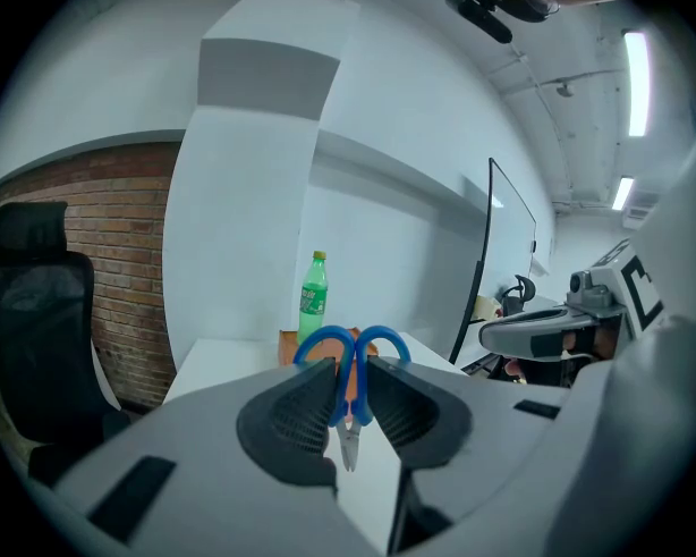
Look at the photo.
Comparing the spot at pixel (225, 171) with the spot at pixel (341, 301), the object at greater depth is the spot at pixel (341, 301).
Measured in 3D, the distance from the spot at pixel (225, 171) to the spot at pixel (446, 200) is 1.071 m.
Comparing the spot at pixel (446, 200) with the spot at pixel (482, 290), the nearer to the camera is the spot at pixel (482, 290).
In this photo, of the spot at pixel (493, 372) and the spot at pixel (407, 158), the more distant one is the spot at pixel (493, 372).
